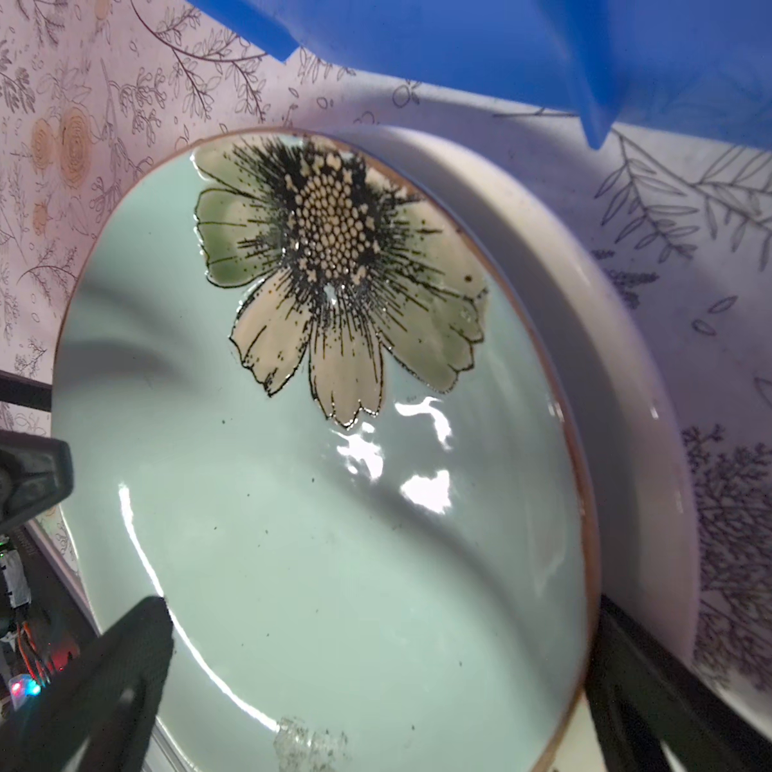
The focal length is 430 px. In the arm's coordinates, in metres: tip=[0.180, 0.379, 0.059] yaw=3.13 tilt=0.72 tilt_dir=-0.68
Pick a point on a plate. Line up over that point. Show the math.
Plate: pixel (313, 422)
Spot straight below the gripper: (431, 566)
Gap right in the picture ≈ -0.039 m
Gap up in the picture ≈ 0.035 m
Picture right, in the arm's axes = (cos(yaw), sin(yaw)) = (cos(3.13), sin(3.13)) = (-1.000, 0.012)
Picture up, in the arm's axes = (-sin(yaw), cos(yaw)) = (-0.012, -1.000)
Move = gap right · picture right + gap up · picture up = -0.039 · (-1.000, 0.012) + 0.035 · (-0.012, -1.000) = (0.039, -0.035) m
Target = tip + move = (0.180, 0.379) + (0.039, -0.035) = (0.219, 0.344) m
Length of the move = √(0.039² + (-0.035)²) = 0.052 m
Lined up already (within 0.02 m)? 0.052 ≥ 0.02, so no
